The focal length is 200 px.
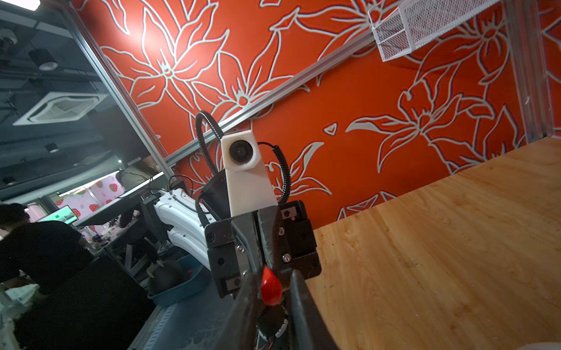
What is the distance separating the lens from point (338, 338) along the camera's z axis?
1.158 ft

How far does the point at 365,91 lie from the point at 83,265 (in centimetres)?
184.1

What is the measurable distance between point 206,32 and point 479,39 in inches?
28.68

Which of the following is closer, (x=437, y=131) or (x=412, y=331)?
(x=412, y=331)

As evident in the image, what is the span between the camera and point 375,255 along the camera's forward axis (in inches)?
18.06

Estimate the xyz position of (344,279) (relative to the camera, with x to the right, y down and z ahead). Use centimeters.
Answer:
(16.0, 23.1, 44.6)

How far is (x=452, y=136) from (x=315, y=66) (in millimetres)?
450

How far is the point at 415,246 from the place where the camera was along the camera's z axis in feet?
1.400

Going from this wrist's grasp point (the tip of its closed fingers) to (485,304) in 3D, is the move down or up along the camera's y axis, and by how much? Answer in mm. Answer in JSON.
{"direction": "down", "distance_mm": 136}

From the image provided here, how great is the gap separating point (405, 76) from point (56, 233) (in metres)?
1.979

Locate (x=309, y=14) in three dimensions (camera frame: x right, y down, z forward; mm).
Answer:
(95, -390, 525)

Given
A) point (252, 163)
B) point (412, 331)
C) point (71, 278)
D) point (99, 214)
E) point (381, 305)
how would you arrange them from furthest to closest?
point (71, 278) > point (99, 214) > point (381, 305) > point (412, 331) > point (252, 163)

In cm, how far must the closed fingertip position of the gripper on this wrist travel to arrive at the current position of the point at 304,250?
8.2

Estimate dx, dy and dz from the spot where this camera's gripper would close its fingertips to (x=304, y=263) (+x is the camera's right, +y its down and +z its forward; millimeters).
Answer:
(25, 22, 70)

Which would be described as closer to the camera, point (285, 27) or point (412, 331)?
point (412, 331)

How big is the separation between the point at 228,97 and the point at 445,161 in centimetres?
69.2

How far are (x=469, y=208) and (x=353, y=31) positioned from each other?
493mm

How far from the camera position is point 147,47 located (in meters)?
0.593

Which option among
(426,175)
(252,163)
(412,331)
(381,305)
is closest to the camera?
(252,163)

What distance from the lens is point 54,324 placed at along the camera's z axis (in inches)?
38.79

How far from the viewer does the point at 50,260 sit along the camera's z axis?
115.5 centimetres

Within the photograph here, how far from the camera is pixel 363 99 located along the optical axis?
575 millimetres

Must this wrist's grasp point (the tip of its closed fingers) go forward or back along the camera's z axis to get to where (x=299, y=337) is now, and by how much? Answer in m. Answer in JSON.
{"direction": "back", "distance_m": 0.036}

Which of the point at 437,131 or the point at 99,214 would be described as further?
the point at 99,214

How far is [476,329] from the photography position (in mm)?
276

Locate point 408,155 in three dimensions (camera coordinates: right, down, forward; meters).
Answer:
(0.416, -0.043, 0.608)

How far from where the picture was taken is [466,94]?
0.545 metres
